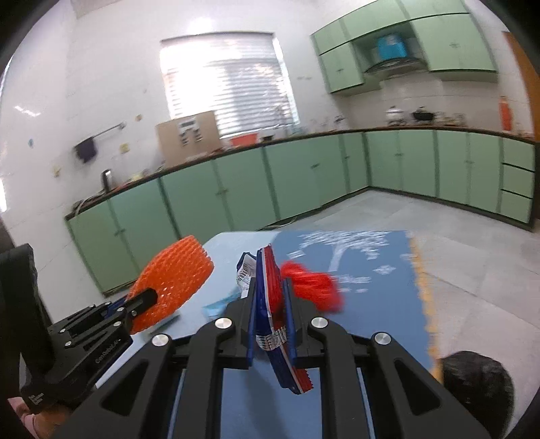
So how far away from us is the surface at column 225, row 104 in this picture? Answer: Around 189.7 centimetres.
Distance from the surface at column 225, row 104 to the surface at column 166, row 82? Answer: My estimate is 71.8 centimetres.
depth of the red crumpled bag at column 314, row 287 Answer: Around 25.7 centimetres.
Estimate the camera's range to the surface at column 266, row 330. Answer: Roughly 9.3 centimetres from the viewpoint.
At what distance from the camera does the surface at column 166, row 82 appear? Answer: It's roughly 153.1 centimetres from the lens.
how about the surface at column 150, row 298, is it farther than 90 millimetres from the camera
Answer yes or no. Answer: Yes
